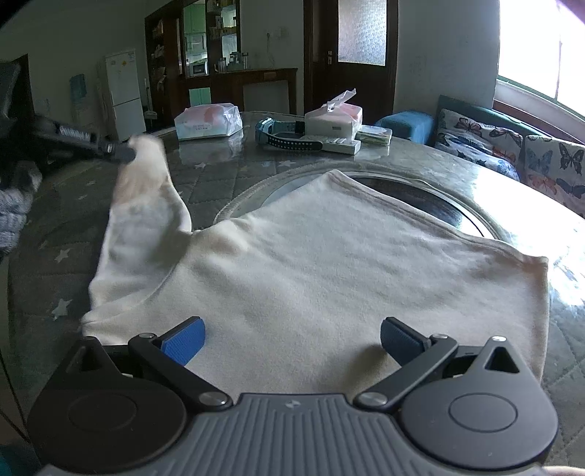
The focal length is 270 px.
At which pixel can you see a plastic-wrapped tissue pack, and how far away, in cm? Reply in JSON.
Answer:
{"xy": [208, 123], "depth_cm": 48.7}

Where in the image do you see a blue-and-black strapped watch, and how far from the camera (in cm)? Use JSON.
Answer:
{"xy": [289, 137], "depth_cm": 44.9}

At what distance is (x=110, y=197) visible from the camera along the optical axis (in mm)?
325

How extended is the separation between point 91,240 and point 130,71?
14.054 feet

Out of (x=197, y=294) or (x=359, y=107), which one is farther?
(x=359, y=107)

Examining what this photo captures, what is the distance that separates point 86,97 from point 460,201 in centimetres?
473.9

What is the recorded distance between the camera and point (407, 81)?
5.414 ft

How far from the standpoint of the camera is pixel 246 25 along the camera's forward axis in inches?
82.04

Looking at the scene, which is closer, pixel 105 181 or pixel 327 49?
pixel 105 181

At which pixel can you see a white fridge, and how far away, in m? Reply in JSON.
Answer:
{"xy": [124, 95], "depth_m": 2.908}

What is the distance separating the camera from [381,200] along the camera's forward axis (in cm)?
29.2

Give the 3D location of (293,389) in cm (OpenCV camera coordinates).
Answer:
(0.0, 6.8, 12.5)

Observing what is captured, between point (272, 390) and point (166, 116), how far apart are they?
477.8 centimetres

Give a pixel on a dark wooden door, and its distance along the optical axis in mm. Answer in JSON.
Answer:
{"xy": [351, 51], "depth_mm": 2031}

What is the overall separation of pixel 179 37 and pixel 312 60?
8.828ft

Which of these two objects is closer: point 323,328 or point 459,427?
point 459,427

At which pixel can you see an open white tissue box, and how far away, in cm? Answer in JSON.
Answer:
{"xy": [335, 119], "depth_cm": 42.8}

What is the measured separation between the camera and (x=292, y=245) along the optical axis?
0.763 ft

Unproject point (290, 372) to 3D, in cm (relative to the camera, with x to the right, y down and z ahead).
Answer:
(-0.1, 6.3, 13.4)

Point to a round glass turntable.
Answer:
(431, 205)

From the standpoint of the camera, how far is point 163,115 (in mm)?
3738

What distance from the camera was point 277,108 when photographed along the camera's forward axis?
2.422 meters

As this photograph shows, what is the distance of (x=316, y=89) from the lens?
2310 mm
